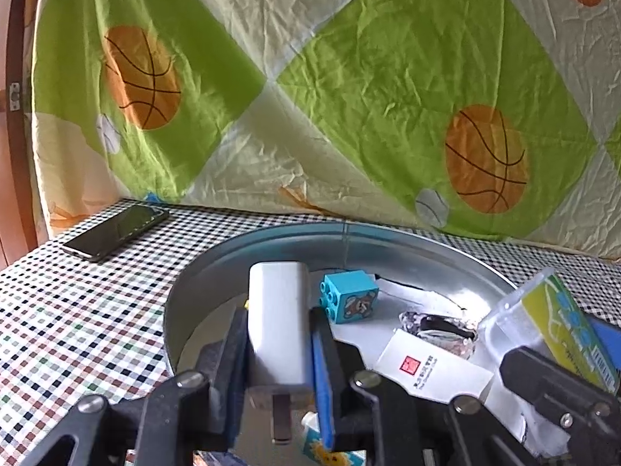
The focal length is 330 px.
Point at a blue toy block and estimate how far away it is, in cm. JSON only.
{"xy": [350, 297], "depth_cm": 25.9}
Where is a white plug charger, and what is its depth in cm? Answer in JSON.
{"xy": [278, 328], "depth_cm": 10.2}
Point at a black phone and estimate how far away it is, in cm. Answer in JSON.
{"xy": [117, 233], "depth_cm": 39.2}
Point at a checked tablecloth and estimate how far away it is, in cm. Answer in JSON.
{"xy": [20, 350], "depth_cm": 19.5}
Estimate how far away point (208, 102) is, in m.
0.425
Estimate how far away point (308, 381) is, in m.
0.093
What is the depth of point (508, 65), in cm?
32.4
